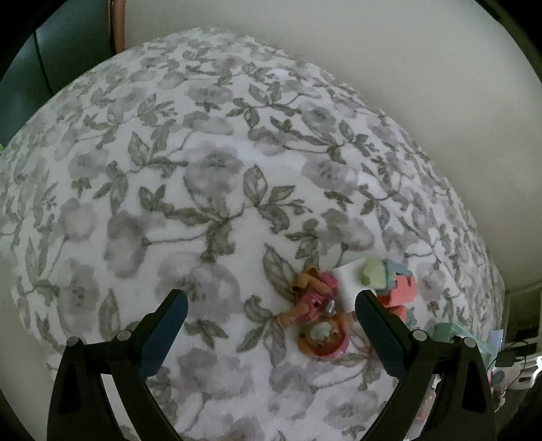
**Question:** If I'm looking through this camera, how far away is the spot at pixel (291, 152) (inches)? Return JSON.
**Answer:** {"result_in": 8.7}

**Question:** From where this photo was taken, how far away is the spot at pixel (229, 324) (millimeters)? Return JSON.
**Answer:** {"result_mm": 160}

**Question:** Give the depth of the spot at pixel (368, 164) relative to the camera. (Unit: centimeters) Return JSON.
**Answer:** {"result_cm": 26.4}

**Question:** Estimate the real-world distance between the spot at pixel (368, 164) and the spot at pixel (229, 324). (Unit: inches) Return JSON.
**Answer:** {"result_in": 10.5}

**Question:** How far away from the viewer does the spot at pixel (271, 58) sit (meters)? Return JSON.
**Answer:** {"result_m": 0.326}

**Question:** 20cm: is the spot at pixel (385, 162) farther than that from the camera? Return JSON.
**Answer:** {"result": true}

